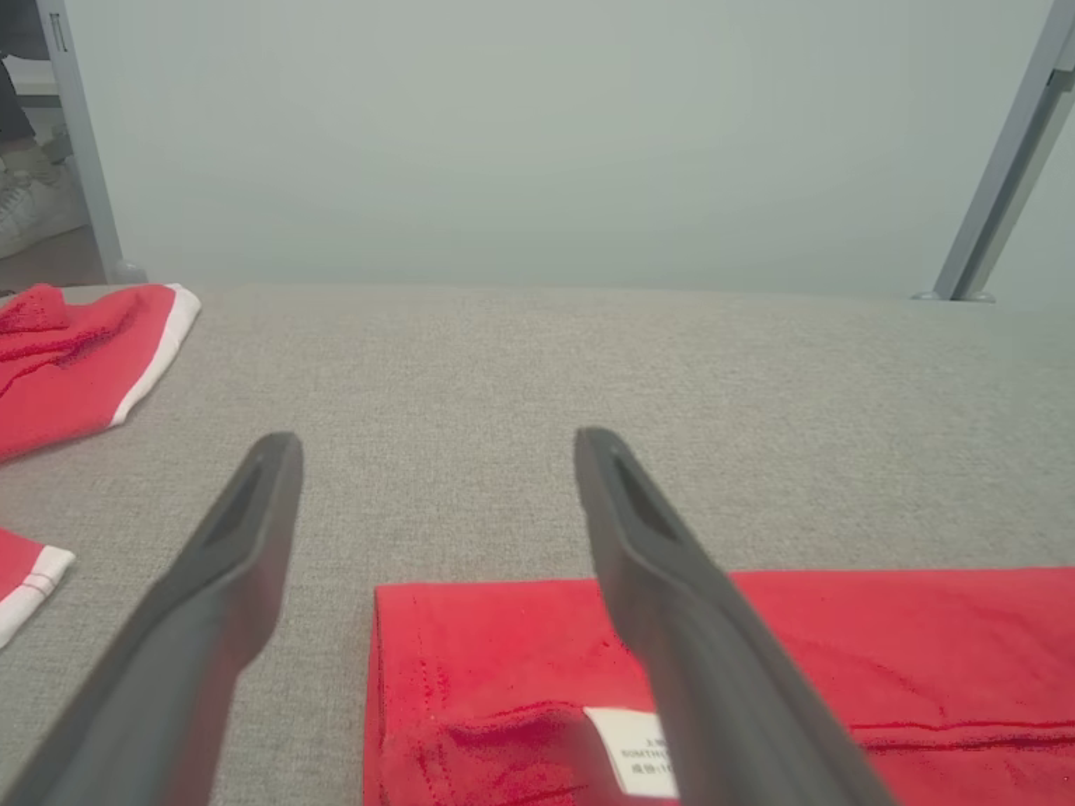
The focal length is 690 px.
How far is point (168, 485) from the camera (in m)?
0.302
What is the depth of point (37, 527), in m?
0.282
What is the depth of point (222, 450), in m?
0.321
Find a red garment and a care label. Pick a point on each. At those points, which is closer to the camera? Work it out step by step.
Red garment: pixel (1040, 690), depth: about 21.5 cm
Care label: pixel (628, 729), depth: about 17.6 cm
Comparison: 17.6 < 21.5
Closer: care label
